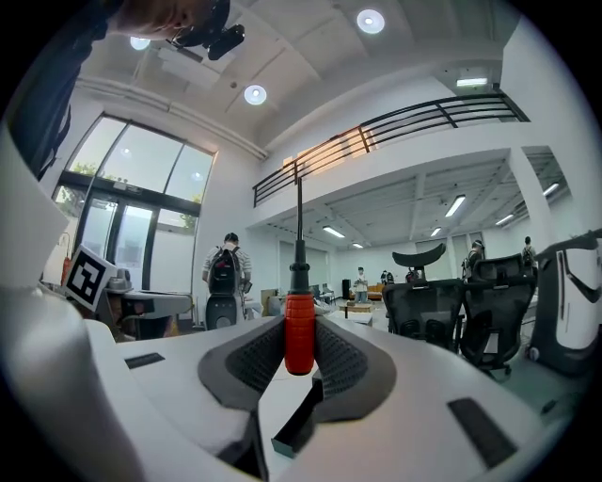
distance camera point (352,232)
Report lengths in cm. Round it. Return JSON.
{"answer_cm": 452}

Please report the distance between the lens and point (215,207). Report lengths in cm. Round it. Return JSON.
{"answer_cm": 290}

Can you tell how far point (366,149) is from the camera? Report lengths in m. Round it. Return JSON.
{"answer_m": 1.98}

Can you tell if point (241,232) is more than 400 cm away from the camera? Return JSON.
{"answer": false}

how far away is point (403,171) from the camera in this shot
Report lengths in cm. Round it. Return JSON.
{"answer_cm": 155}

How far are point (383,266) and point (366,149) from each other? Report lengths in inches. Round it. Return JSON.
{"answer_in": 190}

